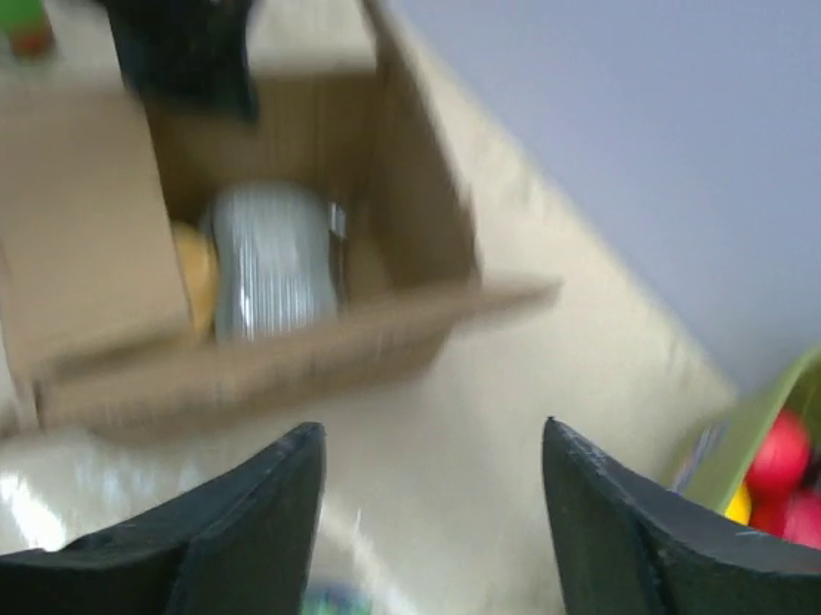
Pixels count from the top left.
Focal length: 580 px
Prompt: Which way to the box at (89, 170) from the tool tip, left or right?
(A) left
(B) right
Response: A

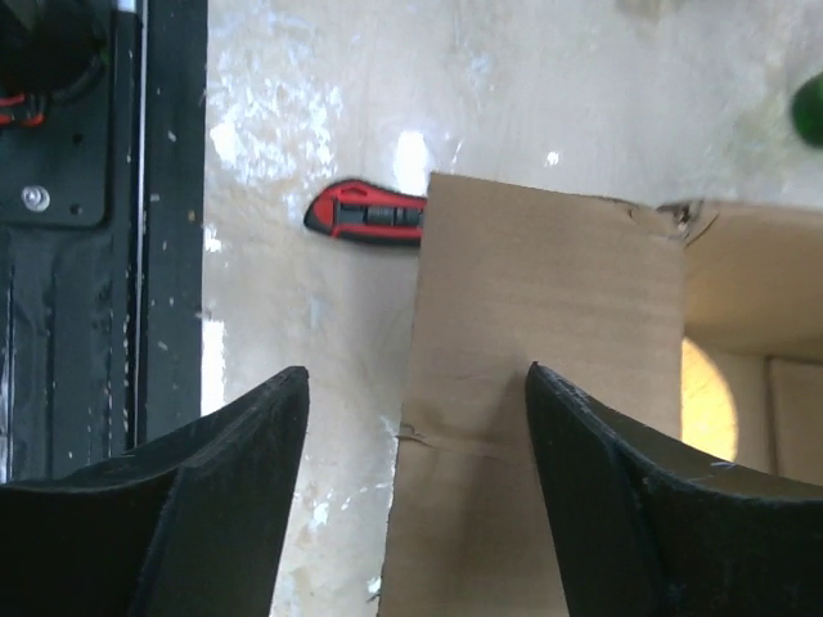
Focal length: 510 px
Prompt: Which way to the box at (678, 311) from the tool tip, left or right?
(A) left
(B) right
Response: B

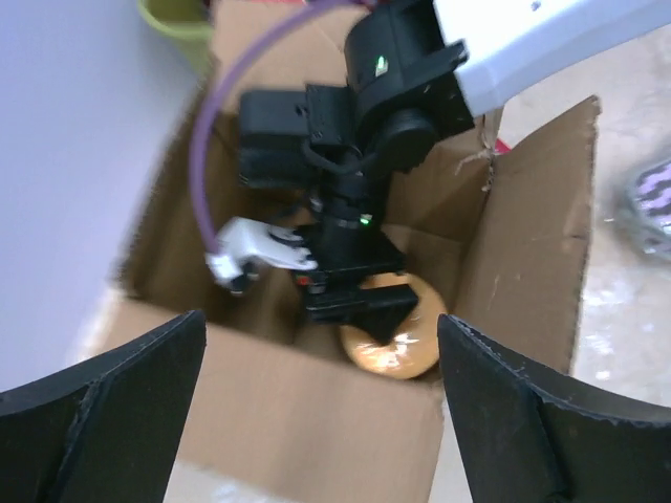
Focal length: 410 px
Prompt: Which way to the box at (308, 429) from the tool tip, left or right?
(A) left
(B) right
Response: A

